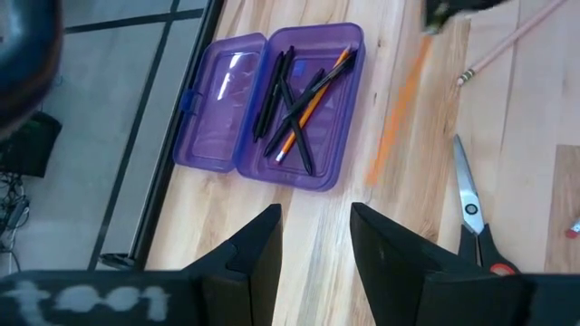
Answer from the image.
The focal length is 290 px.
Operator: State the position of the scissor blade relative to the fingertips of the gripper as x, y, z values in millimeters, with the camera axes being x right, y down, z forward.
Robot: (170, 38, 178)
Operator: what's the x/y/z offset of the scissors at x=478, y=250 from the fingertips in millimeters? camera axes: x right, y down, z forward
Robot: (171, 63, 173)
